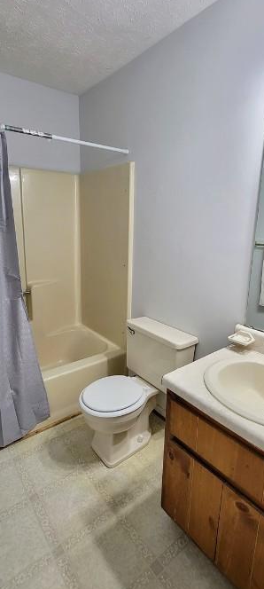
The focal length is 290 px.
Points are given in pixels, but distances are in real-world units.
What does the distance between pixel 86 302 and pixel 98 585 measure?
6.28 ft

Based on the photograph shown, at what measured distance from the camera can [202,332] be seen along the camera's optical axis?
5.38 feet

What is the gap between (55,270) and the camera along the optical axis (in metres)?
2.58

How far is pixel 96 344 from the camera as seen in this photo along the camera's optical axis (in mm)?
2520

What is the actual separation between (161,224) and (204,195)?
36 cm

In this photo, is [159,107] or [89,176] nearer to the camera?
[159,107]

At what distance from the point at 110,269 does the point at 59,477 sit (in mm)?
1412

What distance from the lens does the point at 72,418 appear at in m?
2.07

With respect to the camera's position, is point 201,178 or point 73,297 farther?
point 73,297

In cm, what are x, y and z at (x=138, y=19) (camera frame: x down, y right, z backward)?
(-143, 4, -146)

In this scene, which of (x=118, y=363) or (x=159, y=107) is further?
(x=118, y=363)

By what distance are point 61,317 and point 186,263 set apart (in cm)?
147

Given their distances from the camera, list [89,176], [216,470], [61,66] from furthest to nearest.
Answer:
[89,176] → [61,66] → [216,470]

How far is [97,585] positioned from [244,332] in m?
1.18

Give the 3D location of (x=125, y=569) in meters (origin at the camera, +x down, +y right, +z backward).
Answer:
(1.10, -0.03, -1.18)

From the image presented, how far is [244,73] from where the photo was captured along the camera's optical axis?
1.25m

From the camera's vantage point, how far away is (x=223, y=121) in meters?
1.37

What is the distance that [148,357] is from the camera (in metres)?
1.83

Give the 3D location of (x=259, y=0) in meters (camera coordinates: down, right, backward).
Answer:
(-1.24, 0.54, -1.17)

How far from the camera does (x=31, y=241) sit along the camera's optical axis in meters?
2.39

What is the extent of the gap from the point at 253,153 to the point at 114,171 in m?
1.10

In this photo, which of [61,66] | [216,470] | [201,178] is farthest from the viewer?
[61,66]

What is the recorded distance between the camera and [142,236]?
197 cm
